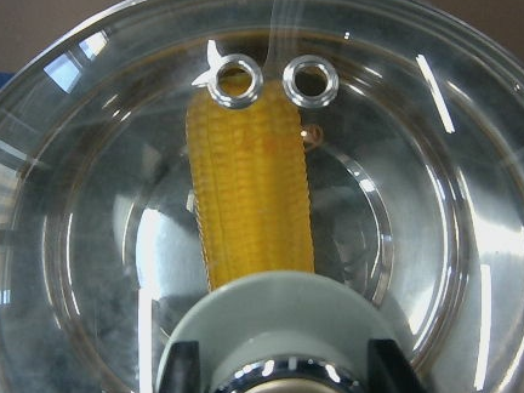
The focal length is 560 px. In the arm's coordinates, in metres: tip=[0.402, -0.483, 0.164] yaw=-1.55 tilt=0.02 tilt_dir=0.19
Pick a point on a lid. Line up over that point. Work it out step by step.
Lid: at (454, 199)
Going straight down, the gripper lands at: (283, 370)
Error right in the image ≈ 0.084 m
Error up in the image ≈ 0.034 m
Image right, in the arm's axes = (cos(yaw), sin(yaw)) = (cos(-1.55), sin(-1.55)) = (0.021, -1.000)
Image up, in the arm's axes = (-sin(yaw), cos(yaw)) = (1.000, 0.021)
Move = error right × image right + error up × image up = 0.084 × (0.021, -1.000) + 0.034 × (1.000, 0.021) = (0.036, -0.083) m
Target = tip + move = (0.402, -0.483) + (0.036, -0.083) = (0.438, -0.566) m
Distance to move = √(0.036² + (-0.083)²) = 0.090 m
Lined up before moving (within 0.02 m)? 0.090 ≥ 0.02, so no
